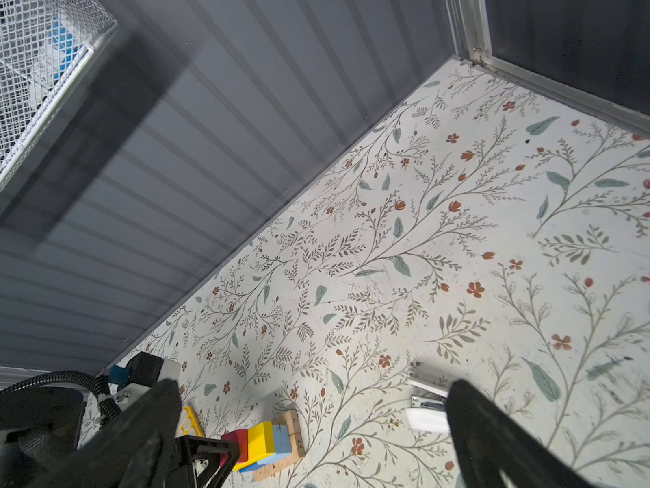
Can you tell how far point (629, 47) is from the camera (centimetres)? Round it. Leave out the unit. 29
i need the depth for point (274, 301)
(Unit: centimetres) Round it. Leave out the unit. 47
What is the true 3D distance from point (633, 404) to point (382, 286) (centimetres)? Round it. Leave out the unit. 23
